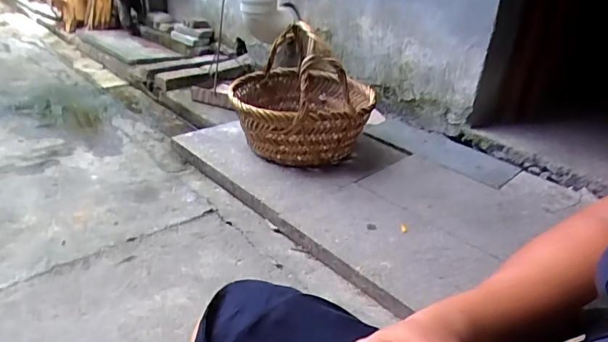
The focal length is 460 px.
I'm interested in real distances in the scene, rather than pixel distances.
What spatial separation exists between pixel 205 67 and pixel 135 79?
437mm

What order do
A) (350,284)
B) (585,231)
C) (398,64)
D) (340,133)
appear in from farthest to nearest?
(398,64) > (340,133) > (350,284) > (585,231)

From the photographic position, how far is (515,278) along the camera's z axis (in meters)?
0.31

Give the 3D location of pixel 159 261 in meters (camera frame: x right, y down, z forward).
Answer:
(-0.342, 0.215, 1.076)

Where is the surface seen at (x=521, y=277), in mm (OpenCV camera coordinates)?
(147, 72, 307)

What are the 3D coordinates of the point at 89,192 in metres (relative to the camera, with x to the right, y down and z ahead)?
(-0.637, 0.064, 1.352)

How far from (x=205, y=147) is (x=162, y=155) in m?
0.18

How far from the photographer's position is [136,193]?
132.6 cm

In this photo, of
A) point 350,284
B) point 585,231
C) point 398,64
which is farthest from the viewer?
point 398,64

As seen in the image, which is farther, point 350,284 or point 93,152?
point 93,152

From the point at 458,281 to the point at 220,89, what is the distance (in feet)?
4.56

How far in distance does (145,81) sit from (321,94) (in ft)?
3.35

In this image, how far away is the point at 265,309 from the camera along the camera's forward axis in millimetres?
352

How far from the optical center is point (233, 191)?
137.3 cm

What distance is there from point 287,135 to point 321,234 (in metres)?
0.38

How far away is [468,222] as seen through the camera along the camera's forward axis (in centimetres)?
124.9

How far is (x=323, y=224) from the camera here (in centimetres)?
116.8

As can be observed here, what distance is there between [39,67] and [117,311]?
6.020 ft

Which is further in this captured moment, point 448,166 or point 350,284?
point 448,166

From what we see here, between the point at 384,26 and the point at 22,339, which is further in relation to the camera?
the point at 384,26

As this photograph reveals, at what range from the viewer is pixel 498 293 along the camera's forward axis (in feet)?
0.97

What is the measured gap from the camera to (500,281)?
31.1 cm

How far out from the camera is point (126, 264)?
105.9 centimetres
